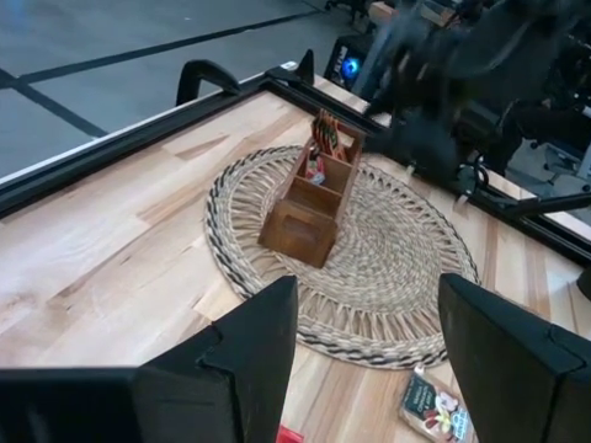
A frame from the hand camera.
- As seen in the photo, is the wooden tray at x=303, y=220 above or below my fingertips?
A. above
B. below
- A
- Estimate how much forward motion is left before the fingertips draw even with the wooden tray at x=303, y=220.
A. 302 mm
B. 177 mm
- A
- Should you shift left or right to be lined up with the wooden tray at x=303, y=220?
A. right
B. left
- B
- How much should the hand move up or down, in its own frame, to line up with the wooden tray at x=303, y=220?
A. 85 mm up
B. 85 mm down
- B
